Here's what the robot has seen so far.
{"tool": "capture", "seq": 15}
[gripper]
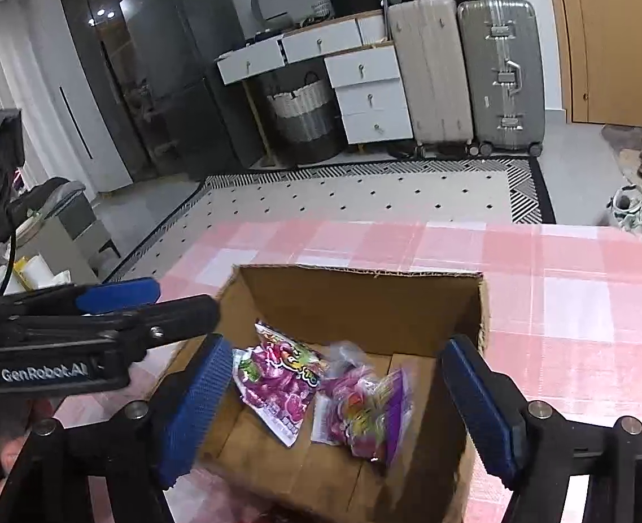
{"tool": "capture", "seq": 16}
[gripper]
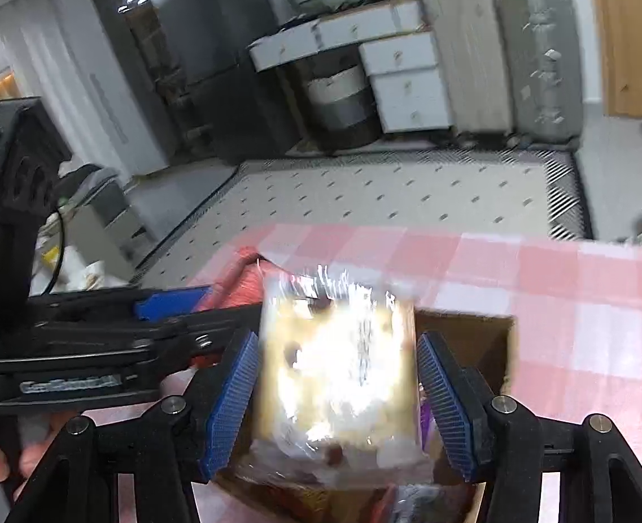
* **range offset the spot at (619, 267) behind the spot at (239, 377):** 0.6 ft
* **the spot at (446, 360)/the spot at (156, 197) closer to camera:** The spot at (446, 360)
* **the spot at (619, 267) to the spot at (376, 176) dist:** 4.7 ft
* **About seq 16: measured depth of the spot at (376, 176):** 5.4 ft
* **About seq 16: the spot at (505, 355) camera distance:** 0.6 ft
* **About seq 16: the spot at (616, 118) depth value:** 4.6 ft
